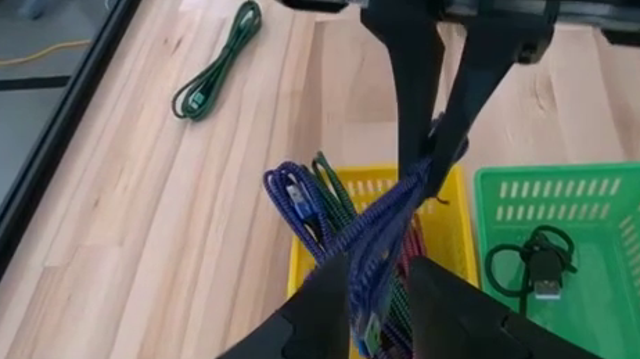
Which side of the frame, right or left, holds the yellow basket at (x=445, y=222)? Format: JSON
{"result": "right"}
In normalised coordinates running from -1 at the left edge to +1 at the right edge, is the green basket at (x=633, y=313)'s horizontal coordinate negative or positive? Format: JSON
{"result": "positive"}
